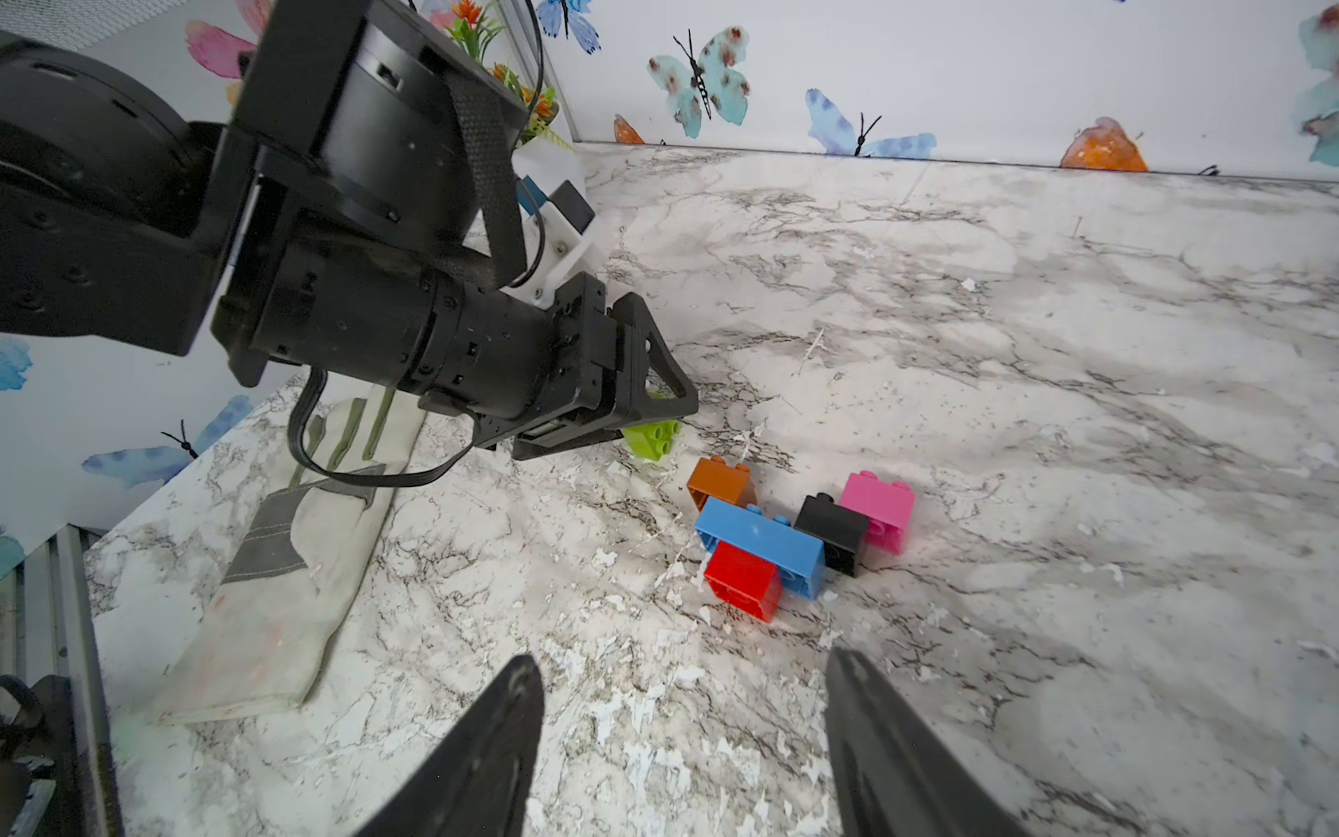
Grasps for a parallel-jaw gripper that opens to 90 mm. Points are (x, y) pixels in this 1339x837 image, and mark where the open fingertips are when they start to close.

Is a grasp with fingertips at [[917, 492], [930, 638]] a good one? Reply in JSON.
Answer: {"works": false, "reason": "off_balance"}

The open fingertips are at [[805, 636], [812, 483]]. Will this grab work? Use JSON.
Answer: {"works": true}

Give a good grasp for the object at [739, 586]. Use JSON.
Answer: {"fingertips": [[778, 649], [796, 499]]}

